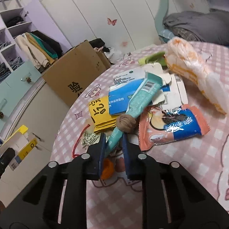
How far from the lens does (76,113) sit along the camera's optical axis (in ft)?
0.84

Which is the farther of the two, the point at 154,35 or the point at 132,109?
the point at 154,35

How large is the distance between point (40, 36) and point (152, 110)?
1431mm

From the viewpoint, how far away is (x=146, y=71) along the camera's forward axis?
0.528ft

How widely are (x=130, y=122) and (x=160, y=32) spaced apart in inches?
57.75

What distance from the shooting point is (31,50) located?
0.69 meters

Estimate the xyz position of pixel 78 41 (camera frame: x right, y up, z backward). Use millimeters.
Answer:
(-463, 941, -1121)

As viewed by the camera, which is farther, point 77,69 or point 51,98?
point 51,98

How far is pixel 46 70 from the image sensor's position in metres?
0.72

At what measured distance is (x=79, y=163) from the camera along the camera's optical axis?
0.07m

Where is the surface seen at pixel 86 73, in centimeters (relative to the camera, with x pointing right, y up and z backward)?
(-21.2, 31.5, -77.3)

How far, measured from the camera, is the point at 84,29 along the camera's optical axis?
101.3 cm

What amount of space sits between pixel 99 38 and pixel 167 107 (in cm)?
130.5

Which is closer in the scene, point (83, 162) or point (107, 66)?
point (83, 162)

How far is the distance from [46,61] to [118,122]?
112.0 centimetres

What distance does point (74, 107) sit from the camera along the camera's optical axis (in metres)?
0.29

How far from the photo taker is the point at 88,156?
0.253ft

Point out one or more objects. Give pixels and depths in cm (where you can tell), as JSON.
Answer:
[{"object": "round pink checked table", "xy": [201, 167]}, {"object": "teal tube", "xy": [138, 100], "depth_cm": 12.7}, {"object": "yellow paper", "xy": [100, 112], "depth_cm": 15.7}]
